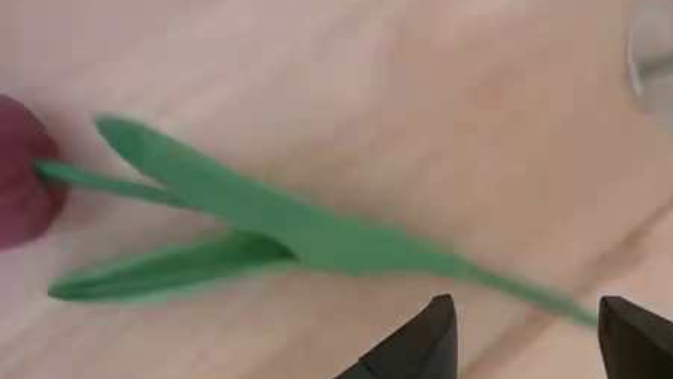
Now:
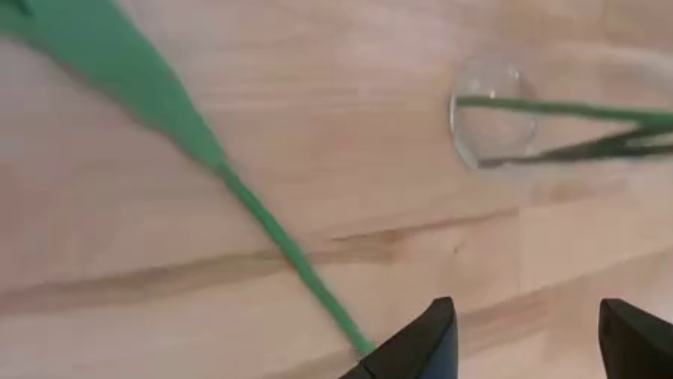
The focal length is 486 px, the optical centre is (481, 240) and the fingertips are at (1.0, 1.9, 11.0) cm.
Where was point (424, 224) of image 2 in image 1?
[658, 209]
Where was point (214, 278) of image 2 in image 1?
[505, 353]
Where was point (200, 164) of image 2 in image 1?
[457, 277]
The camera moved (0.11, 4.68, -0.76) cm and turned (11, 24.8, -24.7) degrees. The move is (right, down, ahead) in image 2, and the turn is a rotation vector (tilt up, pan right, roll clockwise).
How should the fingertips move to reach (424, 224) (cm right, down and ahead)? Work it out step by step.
Same point in image 1: (658, 209)
Lens distortion: small
Corrected for the turn = (658, 209) rotated by (-11, -24.8, 24.7) degrees = (424, 330)
Shift in y = 330 − 224 = 106 px
Pixels from centre = 330 − 240 = 90 px
Depth = (focal length × move down − pixels from centre × move ahead) ÷ shift = (486 × 4.68 − 90 × (-0.76)) ÷ 106 = (2274.48 − (-68.4)) ÷ 106 = 2342.88 ÷ 106 = 22.1 cm
Right of the camera = (x − centre x) × depth ÷ focal length = (424 − 481) × 22.1 ÷ 486 = -2.6 cm
Down from the camera = (y − centre y) × depth ÷ focal length = (224 − 240) × 22.1 ÷ 486 = -0.7 cm
Offset = (right, down, depth) − fingertips = (-2.6, -0.7, 22.1) − (1.0, 1.9, 11.0) = (-3.6, -2.6, 11.1) cm
Between the fingers? no
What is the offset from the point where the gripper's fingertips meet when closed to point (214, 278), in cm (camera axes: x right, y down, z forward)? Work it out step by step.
Same point in image 1: (505, 353)
Lens distortion: small
Corrected for the turn = (505, 353) rotated by (-11, -24.8, 24.7) degrees = (201, 423)
Shift in y = 423 − 278 = 145 px
Pixels from centre = 423 − 240 = 183 px
Depth = (focal length × move down − pixels from centre × move ahead) ÷ shift = (486 × 4.68 − 183 × (-0.76)) ÷ 145 = (2274.48 − (-139.08)) ÷ 145 = 2413.56 ÷ 145 = 16.6 cm
Right of the camera = (x − centre x) × depth ÷ focal length = (214 − 481) × 16.6 ÷ 486 = -9.1 cm
Down from the camera = (y − centre y) × depth ÷ focal length = (278 − 240) × 16.6 ÷ 486 = 1.3 cm
Offset = (right, down, depth) − fingertips = (-9.1, 1.3, 16.6) − (1.0, 1.9, 11.0) = (-10.1, -0.6, 5.6) cm
Between the fingers? no
